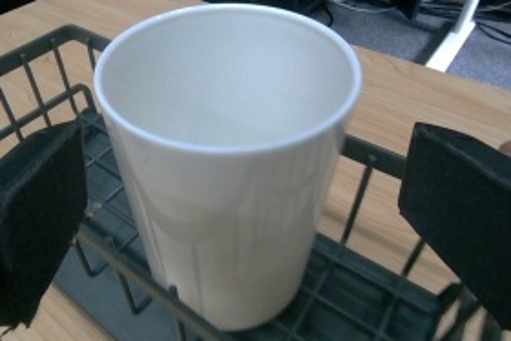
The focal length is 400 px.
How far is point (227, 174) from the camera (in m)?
0.088
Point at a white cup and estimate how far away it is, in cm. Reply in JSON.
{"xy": [227, 79], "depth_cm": 14.9}
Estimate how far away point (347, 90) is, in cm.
10.8
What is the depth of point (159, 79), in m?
0.140
